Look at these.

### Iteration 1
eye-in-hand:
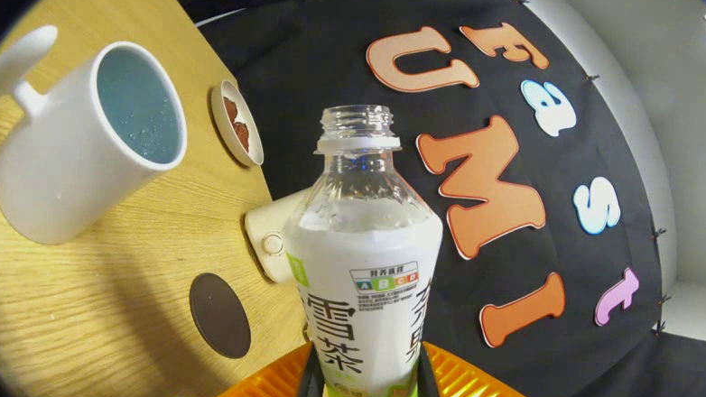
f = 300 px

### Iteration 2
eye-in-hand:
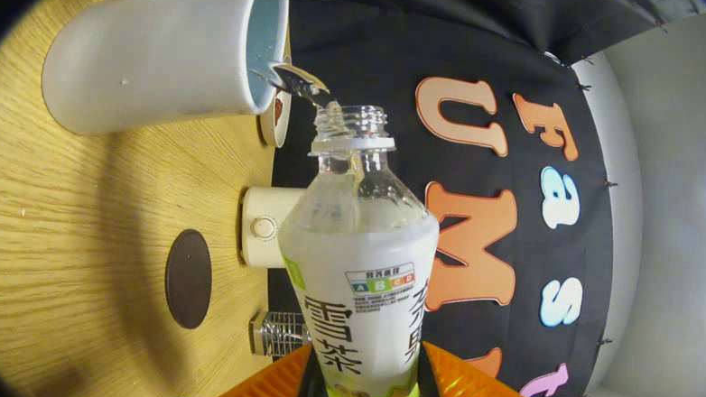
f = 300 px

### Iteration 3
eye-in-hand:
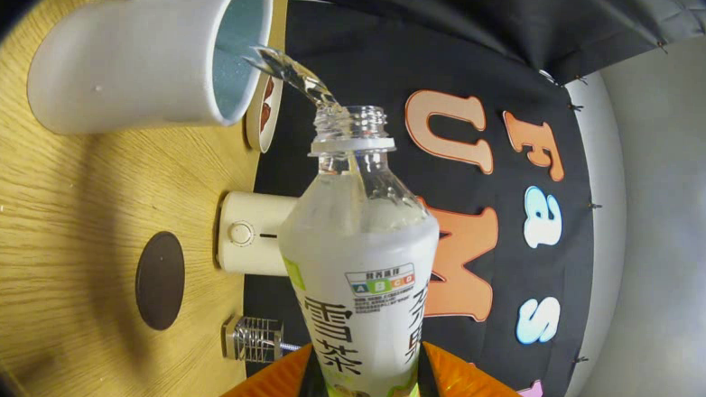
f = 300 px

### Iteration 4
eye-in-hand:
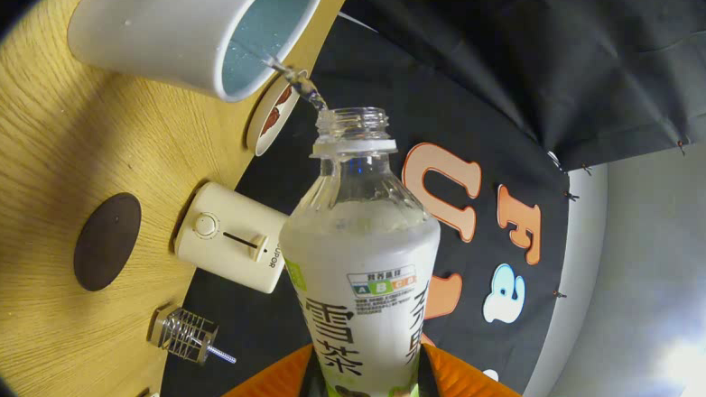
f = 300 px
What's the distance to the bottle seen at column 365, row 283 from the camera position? ~80 millimeters.
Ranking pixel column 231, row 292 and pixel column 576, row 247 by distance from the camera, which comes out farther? Pixel column 576, row 247.
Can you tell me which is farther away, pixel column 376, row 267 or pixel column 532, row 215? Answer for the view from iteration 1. Pixel column 532, row 215.
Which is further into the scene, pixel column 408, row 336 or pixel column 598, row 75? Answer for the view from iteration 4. Pixel column 598, row 75.
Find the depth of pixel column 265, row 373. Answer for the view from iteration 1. ~100 millimeters.
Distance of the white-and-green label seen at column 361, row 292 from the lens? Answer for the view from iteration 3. ~82 millimeters.
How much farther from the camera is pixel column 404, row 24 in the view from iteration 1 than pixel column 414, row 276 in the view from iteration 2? 642 millimeters.
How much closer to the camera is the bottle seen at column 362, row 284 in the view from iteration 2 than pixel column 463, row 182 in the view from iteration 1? 563 millimeters.
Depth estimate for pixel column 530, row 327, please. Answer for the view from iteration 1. ~590 millimeters.
